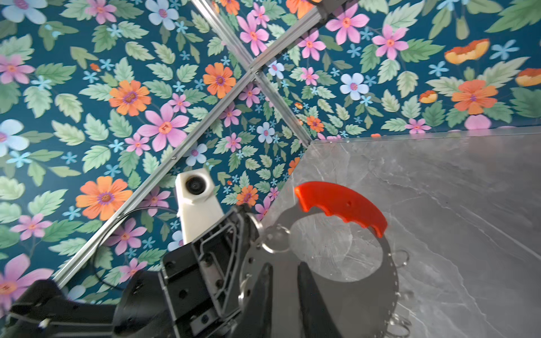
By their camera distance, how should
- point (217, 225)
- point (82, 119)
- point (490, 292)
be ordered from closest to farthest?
point (217, 225) < point (490, 292) < point (82, 119)

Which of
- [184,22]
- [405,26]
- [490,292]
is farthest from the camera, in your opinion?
[184,22]

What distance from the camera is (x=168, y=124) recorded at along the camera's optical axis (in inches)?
25.08

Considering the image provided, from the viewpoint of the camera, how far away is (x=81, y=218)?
0.531 m

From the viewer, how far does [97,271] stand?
55.6 centimetres

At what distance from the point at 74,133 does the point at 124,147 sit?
4.22 inches

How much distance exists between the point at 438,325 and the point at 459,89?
436 millimetres

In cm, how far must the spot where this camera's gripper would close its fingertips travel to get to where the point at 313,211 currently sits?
5.8

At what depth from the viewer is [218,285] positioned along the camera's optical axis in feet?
0.505

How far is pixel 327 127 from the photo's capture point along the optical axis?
0.796m

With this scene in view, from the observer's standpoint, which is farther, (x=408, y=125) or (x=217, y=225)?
(x=408, y=125)

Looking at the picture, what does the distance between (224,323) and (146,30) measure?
30.35 inches

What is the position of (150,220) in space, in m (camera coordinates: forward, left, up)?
(0.622, 0.438, -0.177)

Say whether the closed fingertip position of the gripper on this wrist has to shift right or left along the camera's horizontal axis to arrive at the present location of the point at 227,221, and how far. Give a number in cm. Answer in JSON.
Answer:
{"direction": "left", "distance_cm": 4.2}

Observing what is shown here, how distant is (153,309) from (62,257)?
0.570 meters

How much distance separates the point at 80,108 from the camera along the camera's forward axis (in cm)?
52.1

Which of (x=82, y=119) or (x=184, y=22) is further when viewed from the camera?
(x=184, y=22)

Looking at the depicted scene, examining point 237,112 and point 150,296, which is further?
point 237,112

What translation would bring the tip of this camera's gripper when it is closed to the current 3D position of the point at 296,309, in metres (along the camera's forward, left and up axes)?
(0.001, -0.007, -0.018)

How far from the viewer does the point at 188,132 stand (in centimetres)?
67.3

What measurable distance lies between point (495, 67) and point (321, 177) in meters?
0.474

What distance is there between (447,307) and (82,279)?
868mm

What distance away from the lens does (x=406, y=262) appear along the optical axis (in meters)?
0.370

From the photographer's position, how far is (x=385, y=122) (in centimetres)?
60.4

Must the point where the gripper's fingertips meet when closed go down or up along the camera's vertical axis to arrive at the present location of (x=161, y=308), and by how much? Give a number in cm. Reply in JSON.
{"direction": "down", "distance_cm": 9.4}

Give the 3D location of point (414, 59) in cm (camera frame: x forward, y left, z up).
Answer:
(43.2, -29.8, 22.2)

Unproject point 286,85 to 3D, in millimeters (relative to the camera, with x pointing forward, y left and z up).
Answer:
(750, -12, 288)
